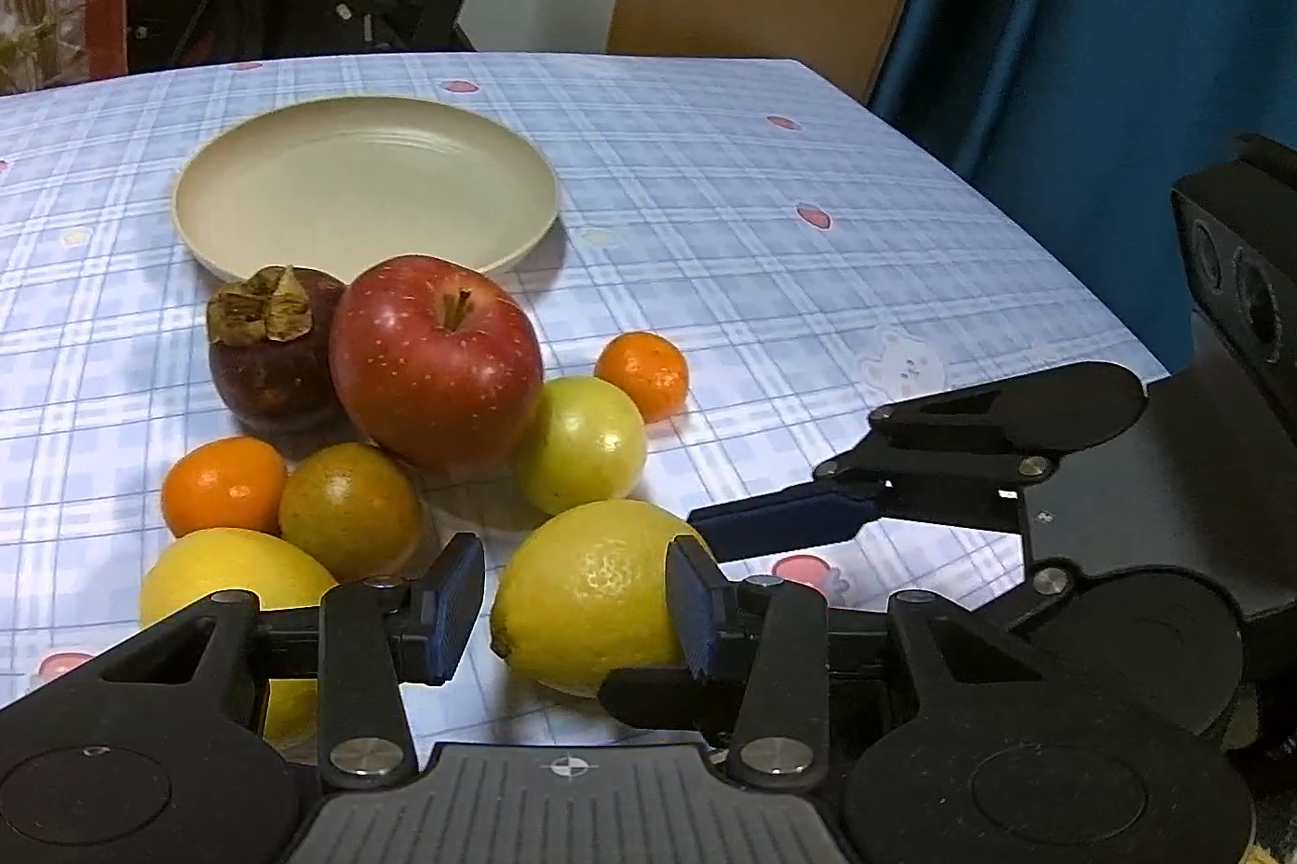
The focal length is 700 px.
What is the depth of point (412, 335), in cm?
18.7
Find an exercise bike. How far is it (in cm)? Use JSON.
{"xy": [203, 3], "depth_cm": 94.3}
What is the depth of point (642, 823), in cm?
5.3
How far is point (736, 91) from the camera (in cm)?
57.5
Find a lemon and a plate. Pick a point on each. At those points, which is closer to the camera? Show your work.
Lemon: at (581, 600), depth ≈ 16.4 cm
Plate: at (338, 187), depth ≈ 34.3 cm
Compare the depths: 16.4 < 34.3
Closer: lemon
